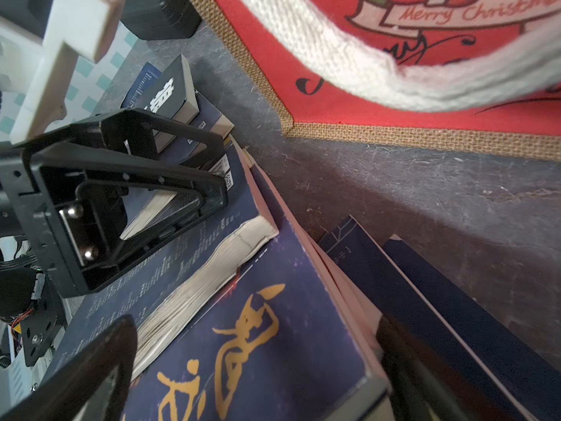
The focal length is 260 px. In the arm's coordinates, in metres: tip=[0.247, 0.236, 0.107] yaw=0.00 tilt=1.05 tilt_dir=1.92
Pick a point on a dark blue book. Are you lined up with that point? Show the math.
Dark blue book: pixel (552, 398)
Spot straight below the gripper: (262, 336)
Error right in the image ≈ 0.091 m
Error up in the image ≈ -0.020 m
Image right, in the arm's axes = (cos(yaw), sin(yaw)) = (cos(0.00), sin(0.00)) = (1.000, 0.000)
Image up, in the arm's axes = (-sin(yaw), cos(yaw)) = (0.000, 1.000)
Move = error right × image right + error up × image up = 0.091 × (1.000, 0.000) + (-0.020) × (0.000, 1.000) = (0.091, -0.020) m
Target = tip + move = (0.247, 0.236) + (0.091, -0.020) = (0.338, 0.216) m
Length of the move = √(0.091² + (-0.020)²) = 0.093 m
Lined up (within 0.02 m)? 0.093 ≥ 0.02, so no
